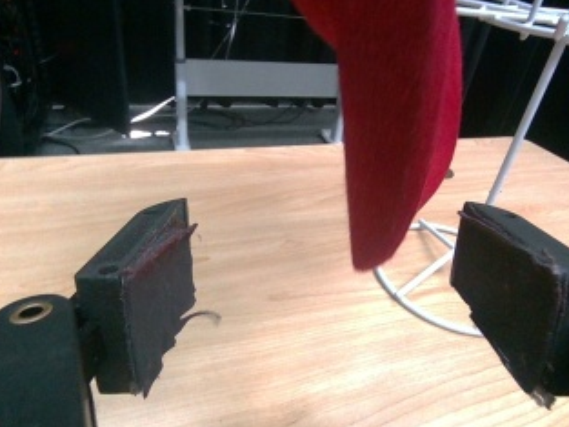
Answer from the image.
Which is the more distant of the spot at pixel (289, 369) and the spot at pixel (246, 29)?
That would be the spot at pixel (246, 29).
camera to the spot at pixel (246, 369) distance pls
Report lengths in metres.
It's about 0.242 metres away.
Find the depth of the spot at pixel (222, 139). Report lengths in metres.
1.833 metres, roughly.
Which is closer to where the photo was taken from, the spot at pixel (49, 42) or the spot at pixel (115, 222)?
The spot at pixel (115, 222) is nearer.
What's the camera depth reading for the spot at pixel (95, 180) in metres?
Close to 0.394 metres.
